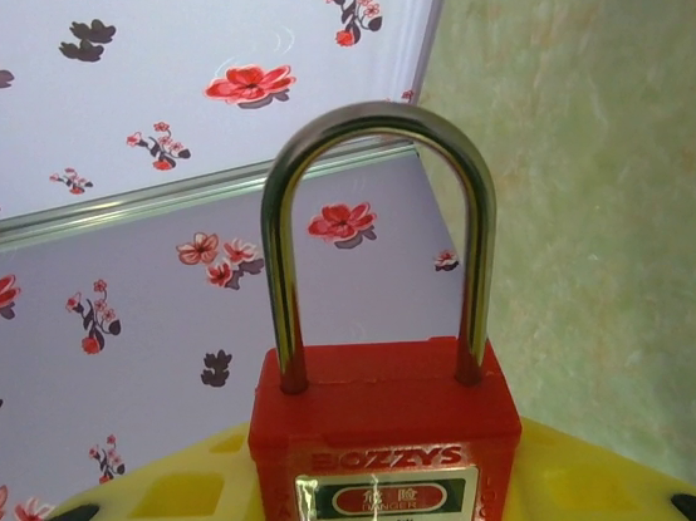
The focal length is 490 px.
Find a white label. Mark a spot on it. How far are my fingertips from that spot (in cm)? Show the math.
Where the fingertips would meet: at (383, 447), depth ≈ 9.3 cm
White label: at (386, 512), depth ≈ 7.9 cm
Ahead = object depth - fingertip depth = 7.9 - 9.3 = -1.4 cm
Right of the fingertips ≈ 0.0 cm
Down from the fingertips ≈ 0.6 cm
Distance = √(ahead² + right² + down²) = √((-1.4)² + 0.0² + 0.6²) = 1.5 cm
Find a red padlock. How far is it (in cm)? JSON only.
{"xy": [383, 455], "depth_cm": 7.4}
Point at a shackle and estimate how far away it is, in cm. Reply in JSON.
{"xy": [352, 122], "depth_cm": 6.8}
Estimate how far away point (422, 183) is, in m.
0.88
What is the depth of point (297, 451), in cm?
7.3
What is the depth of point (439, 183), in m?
0.74
